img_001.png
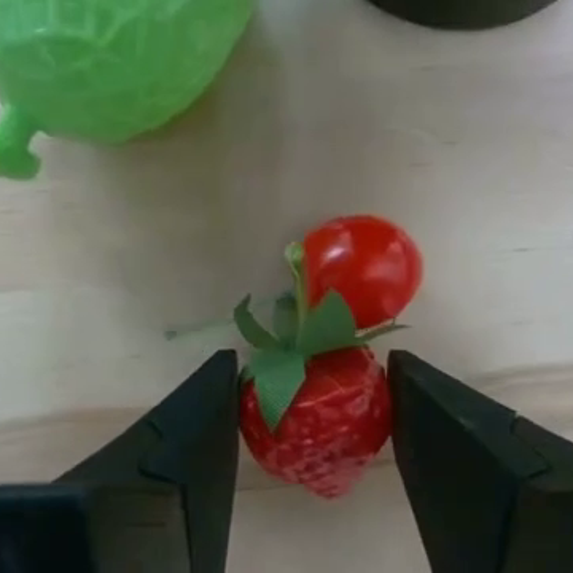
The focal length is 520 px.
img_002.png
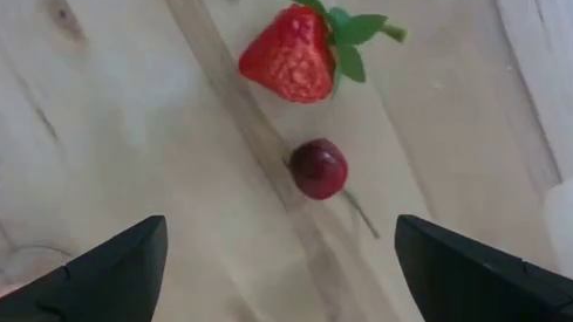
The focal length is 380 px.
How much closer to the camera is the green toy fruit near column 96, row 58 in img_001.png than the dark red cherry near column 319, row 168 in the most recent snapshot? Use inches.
2.0 inches

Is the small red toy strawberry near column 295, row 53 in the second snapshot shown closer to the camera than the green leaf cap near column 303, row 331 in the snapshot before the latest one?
No

